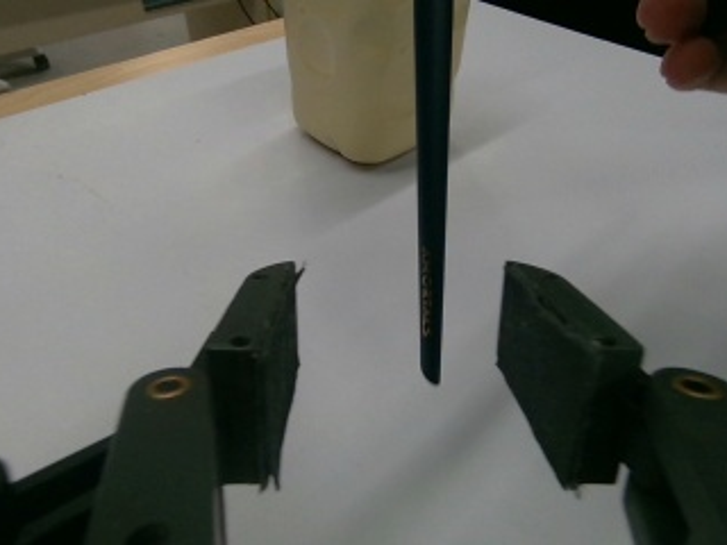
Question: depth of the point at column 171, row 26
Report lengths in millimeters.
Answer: 2031

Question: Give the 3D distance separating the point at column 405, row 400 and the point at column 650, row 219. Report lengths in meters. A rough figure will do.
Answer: 0.18

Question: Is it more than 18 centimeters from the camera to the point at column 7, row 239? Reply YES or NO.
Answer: YES.

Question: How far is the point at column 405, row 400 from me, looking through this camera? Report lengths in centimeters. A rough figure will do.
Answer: 18

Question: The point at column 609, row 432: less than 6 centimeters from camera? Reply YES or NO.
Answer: NO.

